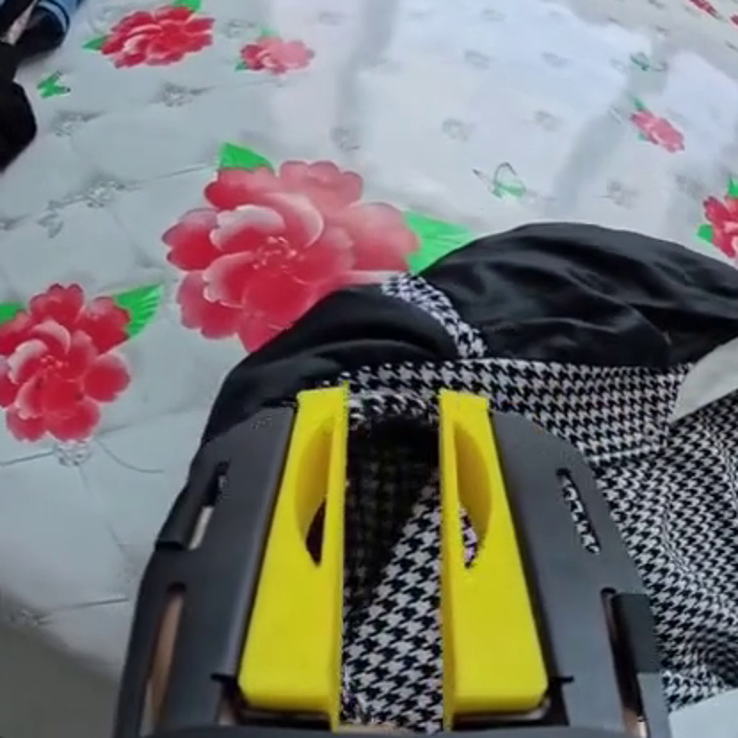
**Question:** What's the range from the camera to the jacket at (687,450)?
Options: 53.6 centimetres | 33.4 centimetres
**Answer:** 33.4 centimetres

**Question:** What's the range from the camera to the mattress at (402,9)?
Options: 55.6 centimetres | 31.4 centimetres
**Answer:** 55.6 centimetres

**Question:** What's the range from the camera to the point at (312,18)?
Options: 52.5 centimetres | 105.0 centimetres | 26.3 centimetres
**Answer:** 52.5 centimetres

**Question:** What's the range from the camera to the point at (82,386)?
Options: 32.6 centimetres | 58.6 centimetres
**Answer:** 32.6 centimetres

